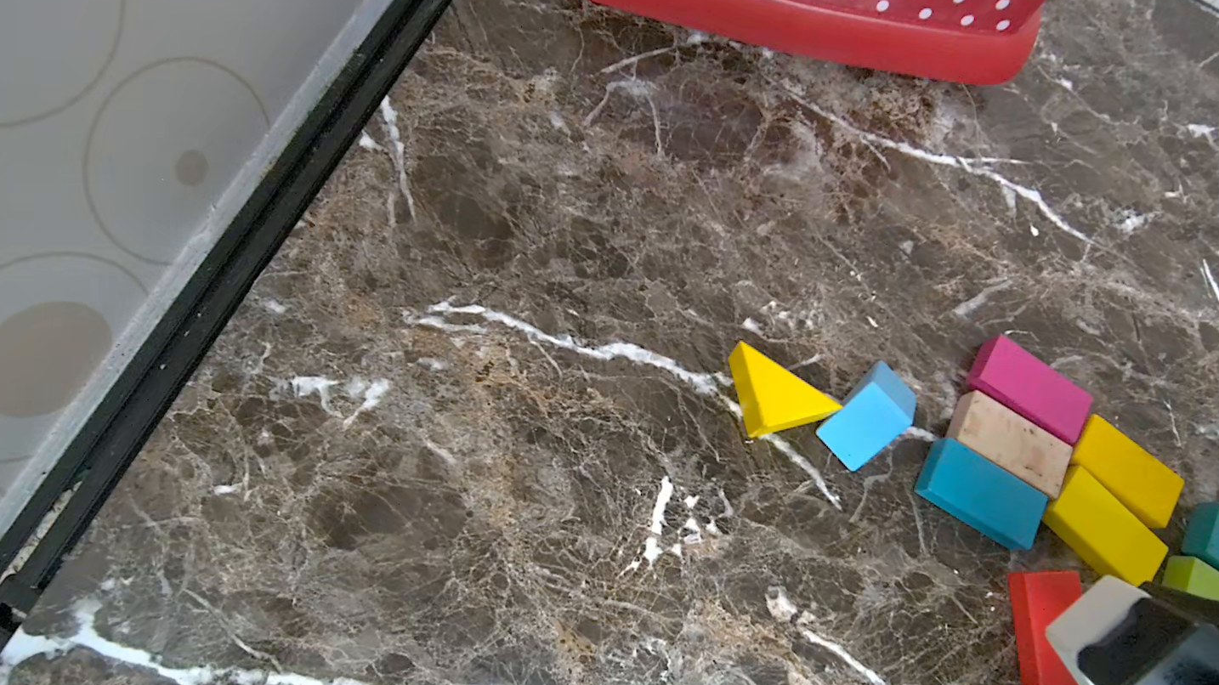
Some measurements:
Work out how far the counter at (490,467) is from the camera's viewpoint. Looks like 10.8 inches.
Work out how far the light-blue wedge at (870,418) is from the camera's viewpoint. Looks like 11.2 inches.
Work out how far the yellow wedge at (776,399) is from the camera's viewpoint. Looks like 10.6 inches.
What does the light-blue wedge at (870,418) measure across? About 1.2 inches.
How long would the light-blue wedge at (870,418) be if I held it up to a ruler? Approximately 1.9 inches.
